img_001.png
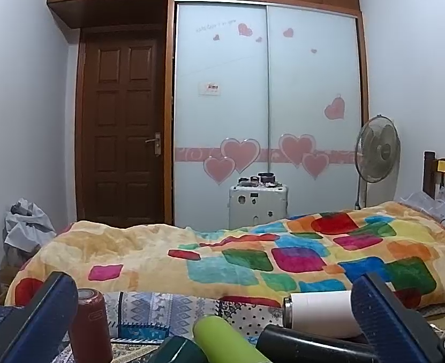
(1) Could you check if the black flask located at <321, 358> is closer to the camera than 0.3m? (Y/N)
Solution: N
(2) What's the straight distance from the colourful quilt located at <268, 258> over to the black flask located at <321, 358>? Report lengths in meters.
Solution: About 0.605m
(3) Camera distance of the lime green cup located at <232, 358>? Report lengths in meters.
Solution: About 0.376m
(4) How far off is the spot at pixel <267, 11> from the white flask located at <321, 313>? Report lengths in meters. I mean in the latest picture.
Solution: About 2.391m
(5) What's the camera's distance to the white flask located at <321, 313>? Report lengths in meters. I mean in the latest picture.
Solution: About 0.475m
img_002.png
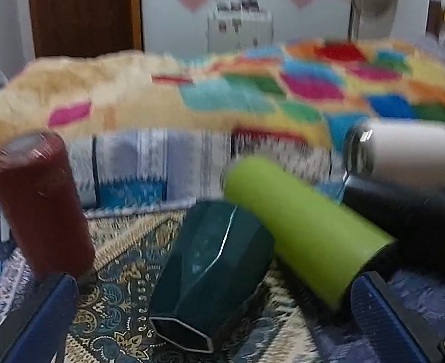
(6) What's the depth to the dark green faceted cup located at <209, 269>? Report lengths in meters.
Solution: About 0.191m
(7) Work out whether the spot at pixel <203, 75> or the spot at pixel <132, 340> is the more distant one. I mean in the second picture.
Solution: The spot at pixel <203, 75>
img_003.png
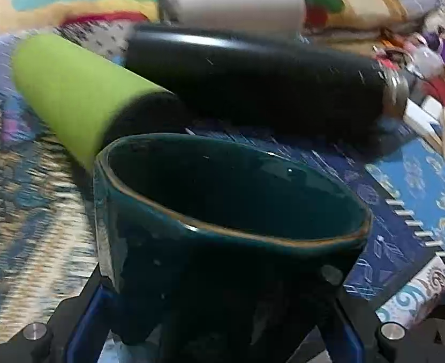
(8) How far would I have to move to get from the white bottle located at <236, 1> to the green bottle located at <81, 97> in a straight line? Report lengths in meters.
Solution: About 0.177m
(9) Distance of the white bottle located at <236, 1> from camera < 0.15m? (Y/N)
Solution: N
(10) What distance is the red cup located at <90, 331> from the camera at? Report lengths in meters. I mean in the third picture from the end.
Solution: About 0.384m
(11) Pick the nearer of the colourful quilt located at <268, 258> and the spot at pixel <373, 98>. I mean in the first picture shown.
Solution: The colourful quilt located at <268, 258>
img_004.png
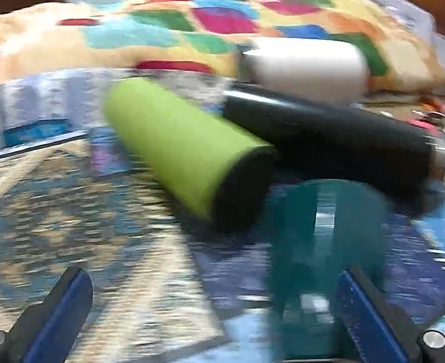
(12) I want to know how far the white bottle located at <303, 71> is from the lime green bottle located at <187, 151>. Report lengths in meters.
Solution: About 0.175m
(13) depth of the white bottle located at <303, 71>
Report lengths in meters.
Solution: About 0.317m
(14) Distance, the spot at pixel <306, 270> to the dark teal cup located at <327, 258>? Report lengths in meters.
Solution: About 0.011m
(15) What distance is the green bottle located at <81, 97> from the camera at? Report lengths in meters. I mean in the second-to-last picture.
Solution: About 0.166m
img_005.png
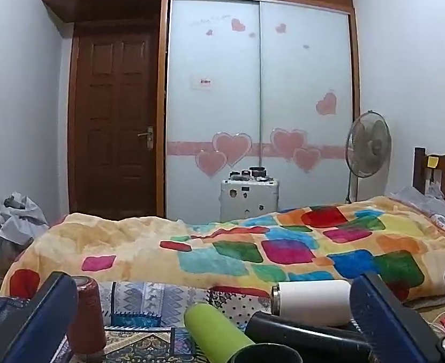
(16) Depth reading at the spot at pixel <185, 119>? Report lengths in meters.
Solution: About 2.359m
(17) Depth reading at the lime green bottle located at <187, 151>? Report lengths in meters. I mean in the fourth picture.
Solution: About 0.213m
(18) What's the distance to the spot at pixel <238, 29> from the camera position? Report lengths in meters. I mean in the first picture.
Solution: About 2.310m
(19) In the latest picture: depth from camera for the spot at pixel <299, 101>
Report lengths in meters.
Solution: About 2.419m
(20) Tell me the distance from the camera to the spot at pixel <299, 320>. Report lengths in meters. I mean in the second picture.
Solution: About 0.223m
